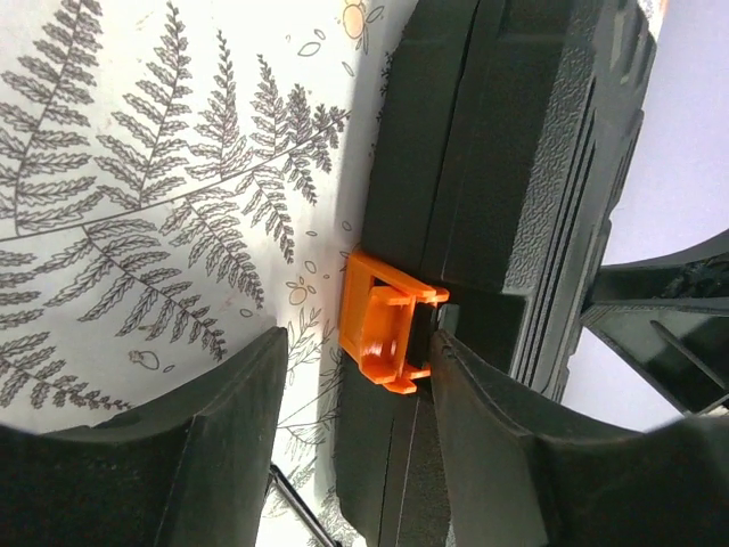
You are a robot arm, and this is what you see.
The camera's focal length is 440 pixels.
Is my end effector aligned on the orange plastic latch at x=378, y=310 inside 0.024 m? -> Yep
